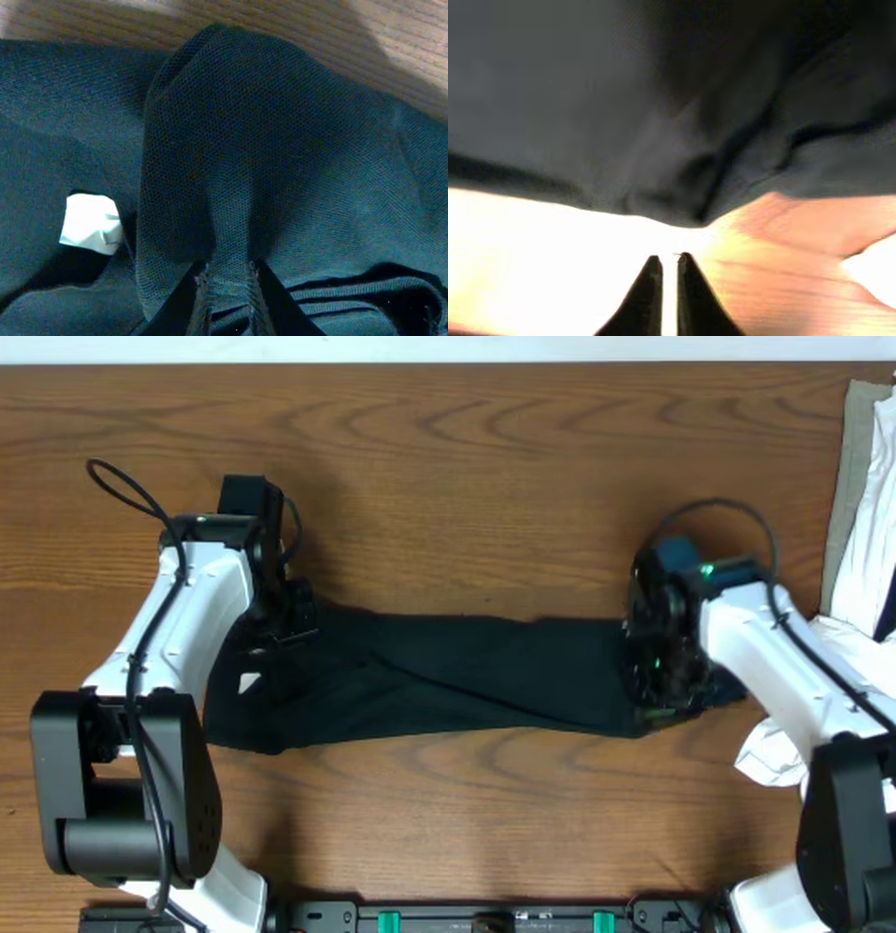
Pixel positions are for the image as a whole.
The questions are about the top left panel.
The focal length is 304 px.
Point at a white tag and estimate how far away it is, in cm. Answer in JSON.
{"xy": [89, 224], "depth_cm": 14.3}
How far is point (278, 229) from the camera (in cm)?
9.6
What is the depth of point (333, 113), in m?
0.091
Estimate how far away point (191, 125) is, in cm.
8.3
